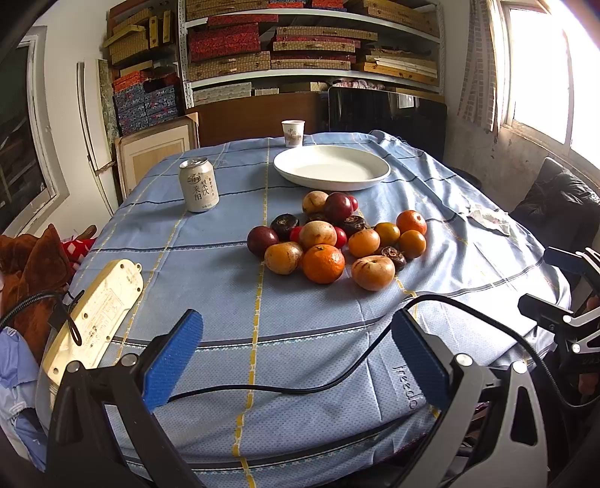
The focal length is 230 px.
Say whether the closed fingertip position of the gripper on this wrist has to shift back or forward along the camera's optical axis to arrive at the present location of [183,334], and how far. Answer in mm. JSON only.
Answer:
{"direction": "back", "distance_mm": 44}

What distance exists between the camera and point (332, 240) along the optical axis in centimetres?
26.7

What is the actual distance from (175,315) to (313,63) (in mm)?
1599

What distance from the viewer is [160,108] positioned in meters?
1.20

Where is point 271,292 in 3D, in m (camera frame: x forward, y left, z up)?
(0.247, 0.028, -0.048)

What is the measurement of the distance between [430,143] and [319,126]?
0.87 meters

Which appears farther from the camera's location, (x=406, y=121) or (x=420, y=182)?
(x=406, y=121)

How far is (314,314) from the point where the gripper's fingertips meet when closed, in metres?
0.09

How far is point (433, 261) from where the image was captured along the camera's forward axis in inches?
10.64

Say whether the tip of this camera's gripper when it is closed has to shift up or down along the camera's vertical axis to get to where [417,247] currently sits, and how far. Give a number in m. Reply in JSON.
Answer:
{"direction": "up", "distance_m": 0.035}

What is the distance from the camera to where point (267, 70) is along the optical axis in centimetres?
114.9

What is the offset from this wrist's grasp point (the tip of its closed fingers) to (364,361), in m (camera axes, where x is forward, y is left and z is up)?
(0.033, -0.054, -0.056)

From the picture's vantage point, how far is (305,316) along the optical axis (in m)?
0.22

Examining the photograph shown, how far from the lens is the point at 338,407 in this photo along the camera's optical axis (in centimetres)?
13.2

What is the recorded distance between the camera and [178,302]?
0.24 m

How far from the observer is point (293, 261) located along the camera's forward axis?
252 mm

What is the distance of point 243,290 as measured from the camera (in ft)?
0.82

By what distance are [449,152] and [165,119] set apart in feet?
7.17

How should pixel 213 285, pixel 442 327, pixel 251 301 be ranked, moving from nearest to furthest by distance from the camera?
1. pixel 442 327
2. pixel 251 301
3. pixel 213 285

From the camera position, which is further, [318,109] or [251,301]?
[318,109]

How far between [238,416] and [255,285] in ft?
0.49

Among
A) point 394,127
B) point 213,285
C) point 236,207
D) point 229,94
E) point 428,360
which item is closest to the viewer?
point 428,360

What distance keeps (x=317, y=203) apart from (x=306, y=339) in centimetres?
20.7

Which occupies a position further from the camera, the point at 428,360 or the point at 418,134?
the point at 418,134

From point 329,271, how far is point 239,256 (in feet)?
0.41

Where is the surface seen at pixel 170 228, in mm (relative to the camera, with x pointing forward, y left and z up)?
(361, 221, 33)

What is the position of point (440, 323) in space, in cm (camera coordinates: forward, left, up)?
(18.5, -13.9, -7.3)
